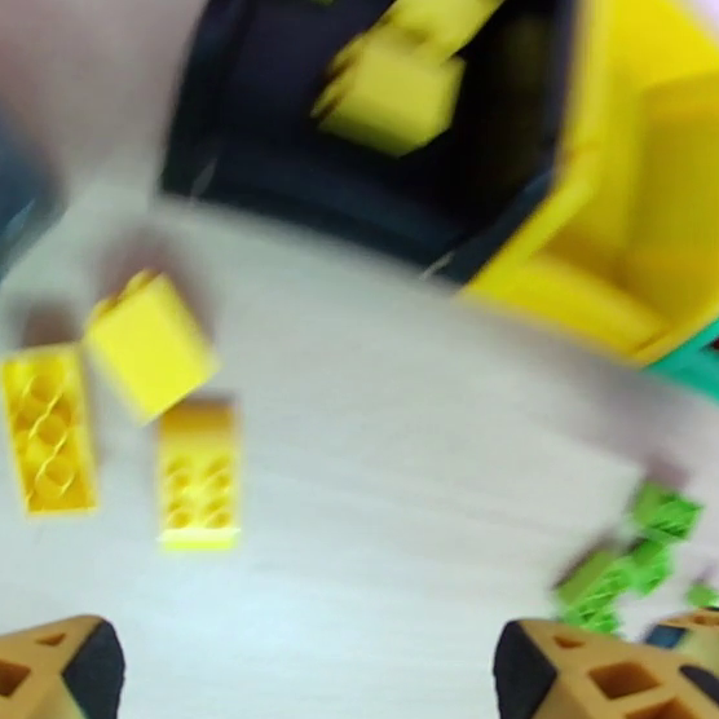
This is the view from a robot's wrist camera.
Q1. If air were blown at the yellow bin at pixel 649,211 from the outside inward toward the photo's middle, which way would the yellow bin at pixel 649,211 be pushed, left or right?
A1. Left.

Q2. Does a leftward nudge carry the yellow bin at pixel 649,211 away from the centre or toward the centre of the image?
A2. Toward the centre.

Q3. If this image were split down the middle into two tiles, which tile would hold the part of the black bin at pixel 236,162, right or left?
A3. Left.

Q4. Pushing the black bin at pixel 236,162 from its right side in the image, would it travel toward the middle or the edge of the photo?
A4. The edge.

